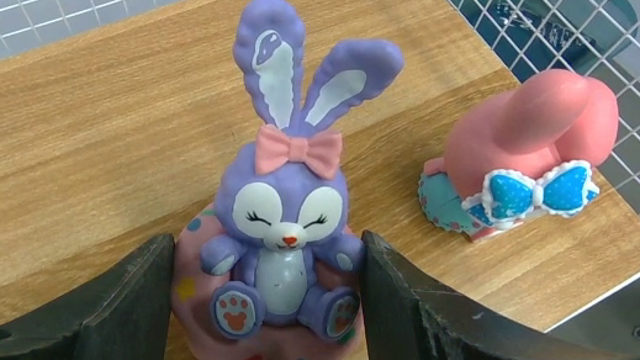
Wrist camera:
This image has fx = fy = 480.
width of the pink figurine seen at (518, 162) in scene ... 35 mm
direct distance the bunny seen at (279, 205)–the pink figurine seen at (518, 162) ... 69 mm
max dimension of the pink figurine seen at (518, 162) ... 65 mm
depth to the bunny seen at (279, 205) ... 108 mm
